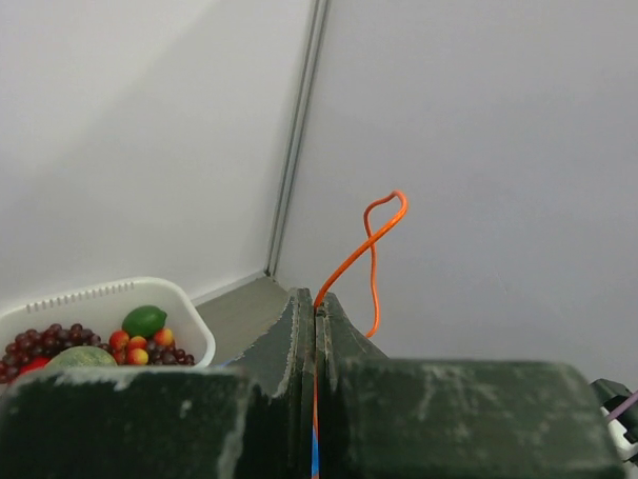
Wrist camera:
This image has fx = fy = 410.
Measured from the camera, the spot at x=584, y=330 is 708 millimetres away.
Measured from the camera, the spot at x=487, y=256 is 791 millimetres away.
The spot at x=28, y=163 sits 628 millimetres from the camera.
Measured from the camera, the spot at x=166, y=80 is 724 millimetres away.
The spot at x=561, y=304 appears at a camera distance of 723 millimetres.
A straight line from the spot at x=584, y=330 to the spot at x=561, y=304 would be 56 millimetres long.
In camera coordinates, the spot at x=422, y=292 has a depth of 907 millimetres.
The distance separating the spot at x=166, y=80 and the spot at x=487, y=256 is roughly 671 millimetres.
